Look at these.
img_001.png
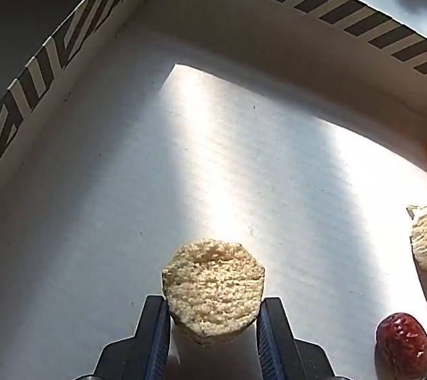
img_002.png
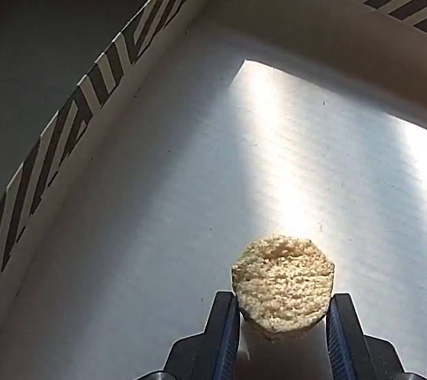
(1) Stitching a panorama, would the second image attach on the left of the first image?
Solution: yes
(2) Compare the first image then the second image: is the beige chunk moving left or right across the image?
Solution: right
